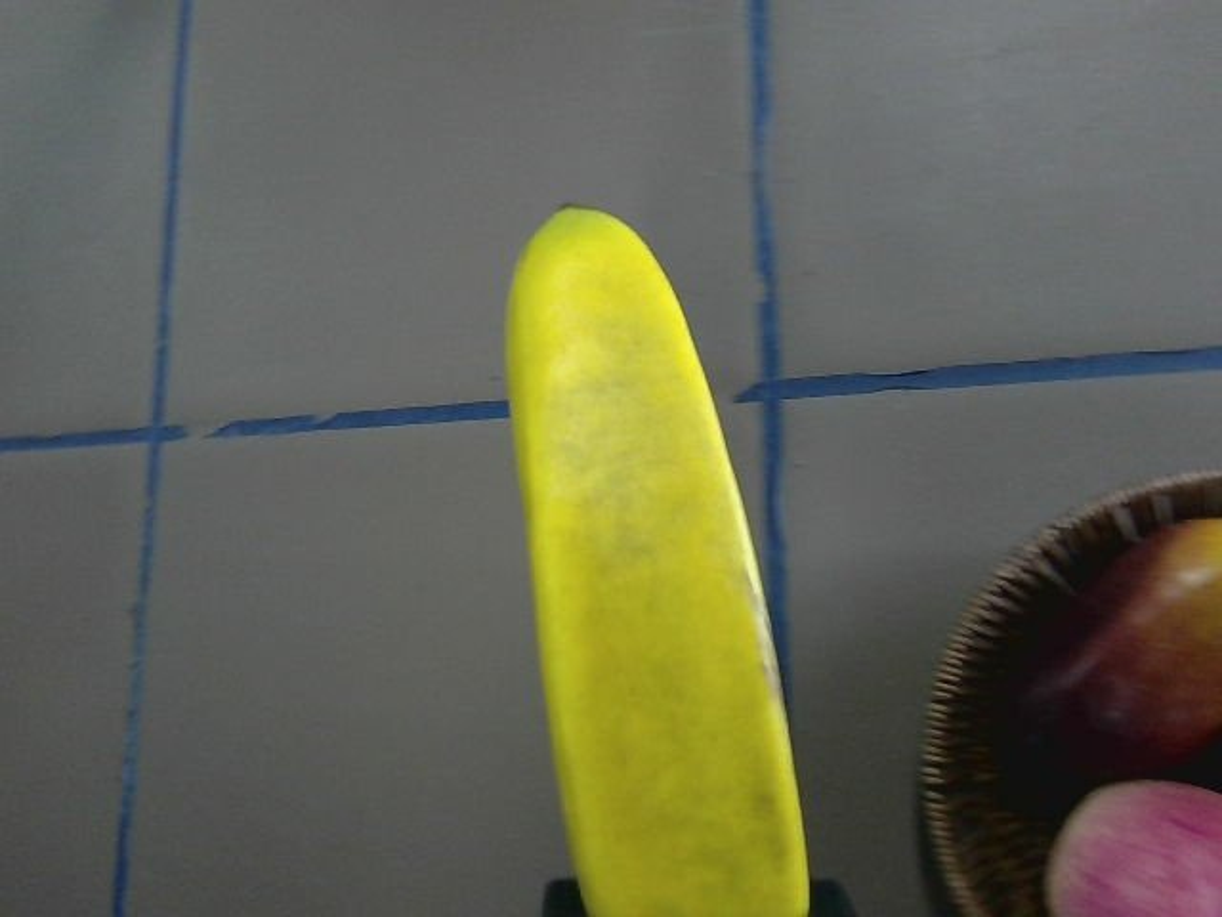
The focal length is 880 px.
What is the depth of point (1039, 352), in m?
0.395
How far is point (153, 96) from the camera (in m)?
0.614
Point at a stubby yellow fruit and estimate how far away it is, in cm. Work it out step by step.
Pixel: (655, 640)
Opposite edges: (536, 584), (753, 552)
Size in the image = √((753 - 536)² + (584 - 552)²) = 219 px
Real size ≈ 3.4 cm
Distance = focal length × real size / size in the image = 880 × 3.4 / 219 = 13.7 cm
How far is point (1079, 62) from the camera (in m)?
0.406
